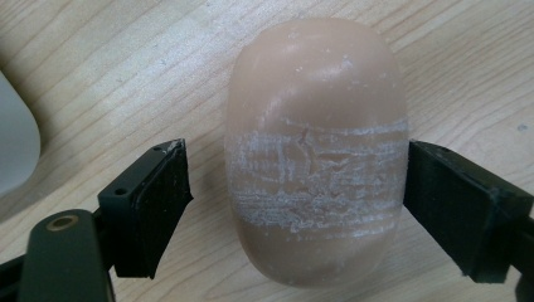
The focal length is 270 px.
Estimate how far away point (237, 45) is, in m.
0.10
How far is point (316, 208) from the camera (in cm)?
7.3
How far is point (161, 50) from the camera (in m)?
0.10
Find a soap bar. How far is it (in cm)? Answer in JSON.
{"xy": [316, 139], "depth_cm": 6.8}
